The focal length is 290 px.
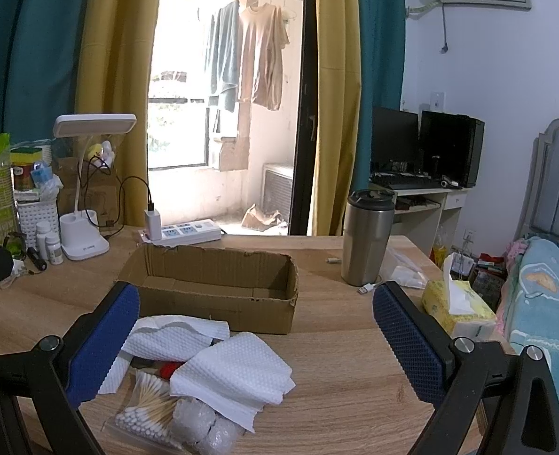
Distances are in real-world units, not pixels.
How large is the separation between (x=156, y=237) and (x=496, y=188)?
212.5cm

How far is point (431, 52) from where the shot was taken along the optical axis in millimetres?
1743

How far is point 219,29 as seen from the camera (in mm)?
1535

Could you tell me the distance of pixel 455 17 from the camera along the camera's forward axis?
1.480 metres

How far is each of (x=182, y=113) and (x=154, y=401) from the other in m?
2.503

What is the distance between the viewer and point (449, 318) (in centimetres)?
35.5

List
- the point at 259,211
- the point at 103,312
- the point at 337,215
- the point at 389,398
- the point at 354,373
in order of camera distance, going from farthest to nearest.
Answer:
the point at 259,211 → the point at 337,215 → the point at 354,373 → the point at 389,398 → the point at 103,312

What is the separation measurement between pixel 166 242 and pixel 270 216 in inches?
87.16

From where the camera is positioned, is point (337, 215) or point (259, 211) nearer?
point (337, 215)

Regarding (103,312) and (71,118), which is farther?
(71,118)

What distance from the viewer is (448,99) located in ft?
5.743

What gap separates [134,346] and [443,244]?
6.727 ft

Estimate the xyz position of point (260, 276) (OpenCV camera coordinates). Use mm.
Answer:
(-31, 84, 490)

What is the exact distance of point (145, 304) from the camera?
0.372 meters

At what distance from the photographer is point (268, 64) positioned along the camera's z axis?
5.483ft

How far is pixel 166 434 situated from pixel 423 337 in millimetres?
251

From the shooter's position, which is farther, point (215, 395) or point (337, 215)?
point (337, 215)

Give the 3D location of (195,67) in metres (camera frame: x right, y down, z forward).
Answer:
(-0.613, -1.191, 1.864)

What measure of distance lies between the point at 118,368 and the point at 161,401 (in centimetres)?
7.8

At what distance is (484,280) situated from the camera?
162.2 centimetres

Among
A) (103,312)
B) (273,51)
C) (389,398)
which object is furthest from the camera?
(273,51)

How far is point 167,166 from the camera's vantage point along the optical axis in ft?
7.846

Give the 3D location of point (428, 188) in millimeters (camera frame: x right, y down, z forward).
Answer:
(799, -188, 1399)
